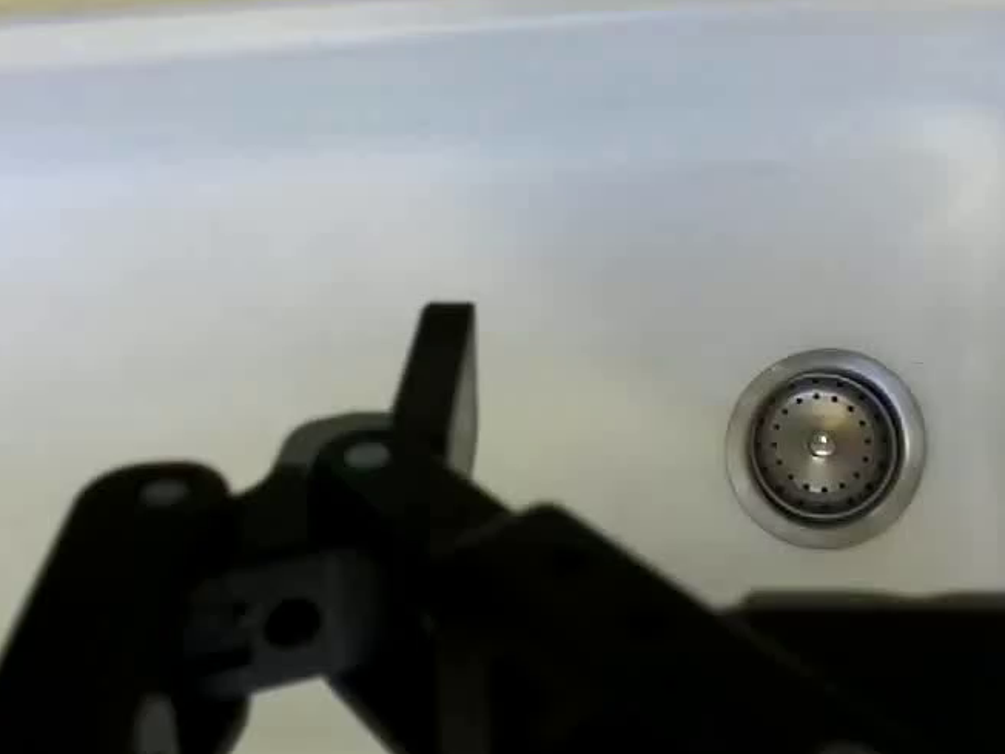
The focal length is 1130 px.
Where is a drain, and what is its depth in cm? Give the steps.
Pixel: (823, 438)
Edges: (726, 448), (924, 448)
Apparent size = 924 − 726 = 198 px
Physical size ≈ 11.0 cm
Depth = focal length × physical size / apparent size = 1130 × 11.0 / 198 = 62.8 cm
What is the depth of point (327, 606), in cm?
11.5
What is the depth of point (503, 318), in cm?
61.7
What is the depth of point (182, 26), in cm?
52.7
